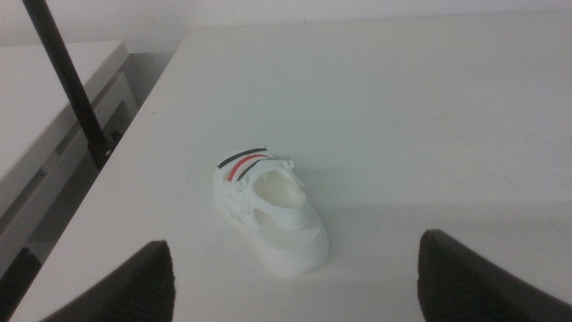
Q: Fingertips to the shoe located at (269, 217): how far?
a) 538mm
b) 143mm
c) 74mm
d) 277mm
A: b) 143mm
